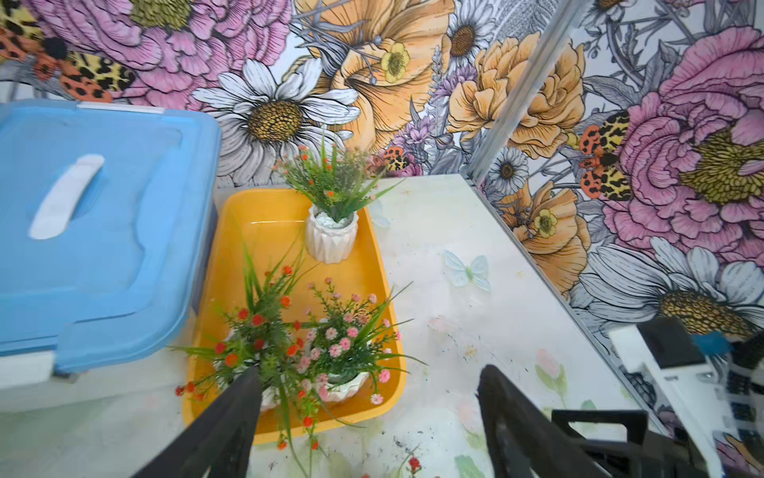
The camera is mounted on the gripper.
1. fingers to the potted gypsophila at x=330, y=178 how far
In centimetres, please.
35.7 cm
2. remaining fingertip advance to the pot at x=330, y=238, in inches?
13.2 in
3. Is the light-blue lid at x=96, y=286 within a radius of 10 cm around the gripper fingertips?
no
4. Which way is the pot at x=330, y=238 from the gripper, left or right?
left
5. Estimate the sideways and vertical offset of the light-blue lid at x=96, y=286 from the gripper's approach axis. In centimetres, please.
left 22.9 cm, down 5.0 cm
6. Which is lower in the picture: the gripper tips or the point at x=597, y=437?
the point at x=597, y=437
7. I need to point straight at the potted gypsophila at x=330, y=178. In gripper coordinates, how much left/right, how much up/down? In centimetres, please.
left 6.8 cm, down 3.3 cm
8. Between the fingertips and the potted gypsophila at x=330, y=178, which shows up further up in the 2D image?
the potted gypsophila at x=330, y=178
